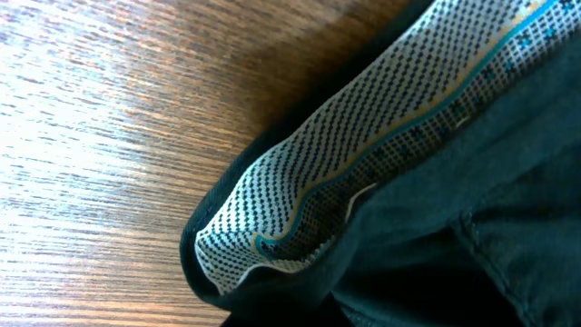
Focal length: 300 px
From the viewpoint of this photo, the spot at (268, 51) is 0.061 metres away.
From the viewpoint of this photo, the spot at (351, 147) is 0.076 metres away.
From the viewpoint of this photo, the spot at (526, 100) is 0.080 metres away.
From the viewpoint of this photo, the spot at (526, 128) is 0.086 metres away.
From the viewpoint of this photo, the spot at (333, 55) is 0.065 metres away.
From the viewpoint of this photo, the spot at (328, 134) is 0.073 metres away.
